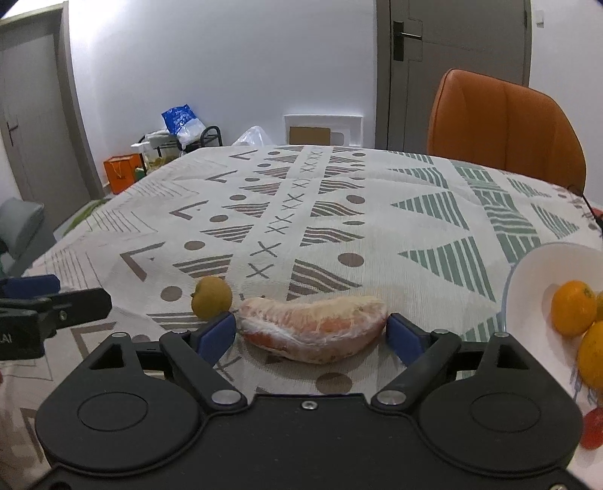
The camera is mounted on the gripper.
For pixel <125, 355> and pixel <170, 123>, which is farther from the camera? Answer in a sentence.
That would be pixel <170, 123>.
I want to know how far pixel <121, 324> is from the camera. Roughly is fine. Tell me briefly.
16 centimeters, roughly.
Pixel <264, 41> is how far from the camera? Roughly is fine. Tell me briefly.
Around 125 centimeters.
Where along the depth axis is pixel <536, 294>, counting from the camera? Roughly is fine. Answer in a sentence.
It's 13 centimeters away.
